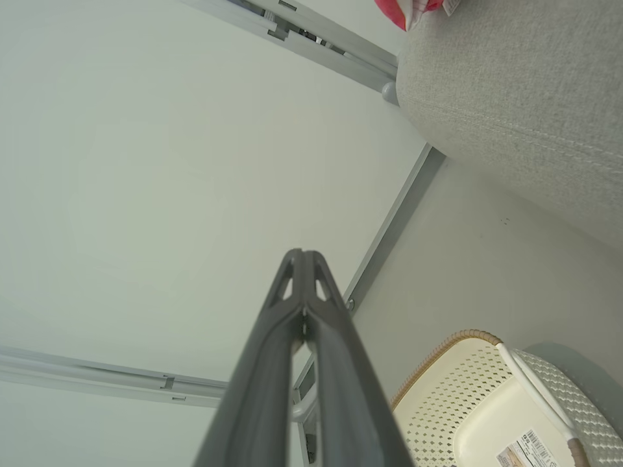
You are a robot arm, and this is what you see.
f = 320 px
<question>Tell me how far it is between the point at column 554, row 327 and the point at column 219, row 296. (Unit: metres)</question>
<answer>0.721 metres</answer>
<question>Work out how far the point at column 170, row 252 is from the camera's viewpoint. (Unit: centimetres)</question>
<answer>77.6 centimetres</answer>
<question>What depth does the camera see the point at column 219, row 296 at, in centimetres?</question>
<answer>85.9 centimetres</answer>
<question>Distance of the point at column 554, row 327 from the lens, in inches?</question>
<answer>18.9 inches</answer>
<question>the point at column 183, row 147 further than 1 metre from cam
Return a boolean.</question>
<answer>false</answer>
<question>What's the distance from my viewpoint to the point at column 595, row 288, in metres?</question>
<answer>0.447 metres</answer>
